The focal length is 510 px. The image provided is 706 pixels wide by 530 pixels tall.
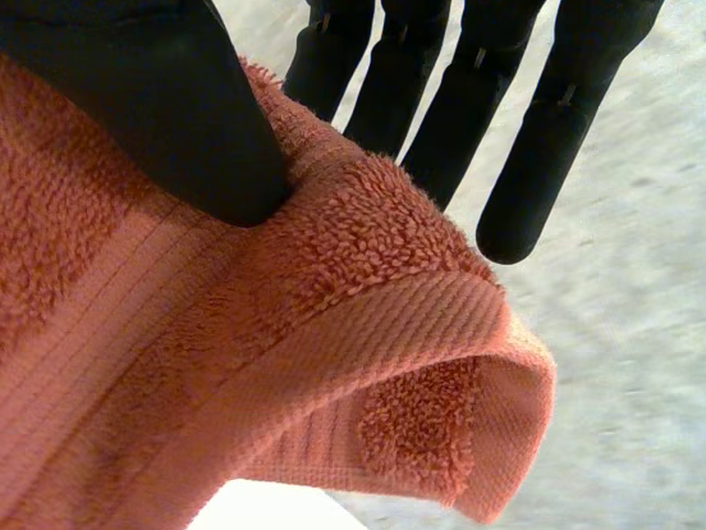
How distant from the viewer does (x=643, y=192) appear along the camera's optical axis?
472mm

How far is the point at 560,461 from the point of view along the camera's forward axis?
496 millimetres

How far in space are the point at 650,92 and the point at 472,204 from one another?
0.631 feet

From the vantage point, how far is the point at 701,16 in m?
0.45

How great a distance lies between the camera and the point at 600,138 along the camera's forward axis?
1.558ft

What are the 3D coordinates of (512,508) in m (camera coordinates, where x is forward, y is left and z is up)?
(0.504, -0.157, -0.240)

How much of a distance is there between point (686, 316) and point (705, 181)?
127mm

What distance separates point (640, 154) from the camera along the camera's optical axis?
1.544ft

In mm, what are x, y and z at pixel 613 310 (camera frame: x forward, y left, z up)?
(480, -247, -43)

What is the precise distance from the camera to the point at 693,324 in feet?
1.54

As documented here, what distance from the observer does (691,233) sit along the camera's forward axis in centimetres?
46.7

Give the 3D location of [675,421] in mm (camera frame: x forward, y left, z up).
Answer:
(476, -302, -146)

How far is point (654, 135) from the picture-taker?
1.535 ft

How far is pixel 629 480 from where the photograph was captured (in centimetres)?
48.5

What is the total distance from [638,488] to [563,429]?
86mm

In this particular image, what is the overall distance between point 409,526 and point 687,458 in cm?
27.2

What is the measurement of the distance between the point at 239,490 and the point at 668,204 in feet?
1.54

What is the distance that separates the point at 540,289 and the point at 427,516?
0.25 m
